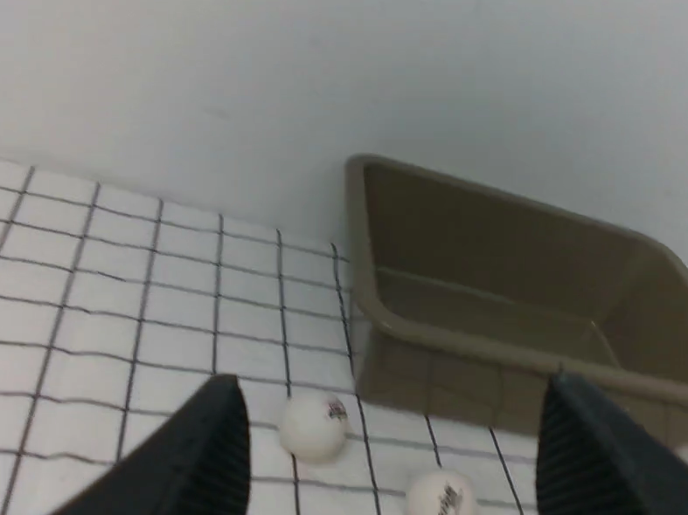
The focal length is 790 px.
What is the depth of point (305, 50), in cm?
56.0
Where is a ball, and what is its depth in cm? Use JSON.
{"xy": [441, 506], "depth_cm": 42.5}
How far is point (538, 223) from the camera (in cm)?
64.2
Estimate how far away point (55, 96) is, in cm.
56.8
